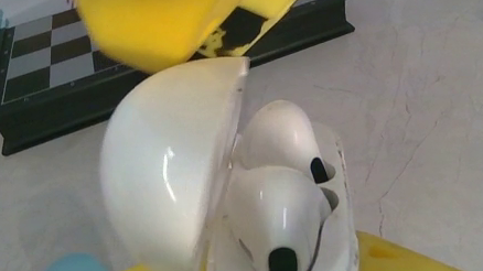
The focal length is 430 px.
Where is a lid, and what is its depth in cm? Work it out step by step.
Pixel: (172, 131)
Opposite edges: (145, 264), (184, 64)
Apparent span = sqrt((184 - 145)**2 + (264 - 64)**2) = 204 px
Actual span ~ 2.9 cm
Distance = focal length * actual span / apparent span = 430 * 2.9 / 204 = 6.1 cm
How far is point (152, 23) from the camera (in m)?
0.066
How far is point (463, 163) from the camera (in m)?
0.307
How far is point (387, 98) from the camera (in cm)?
37.2
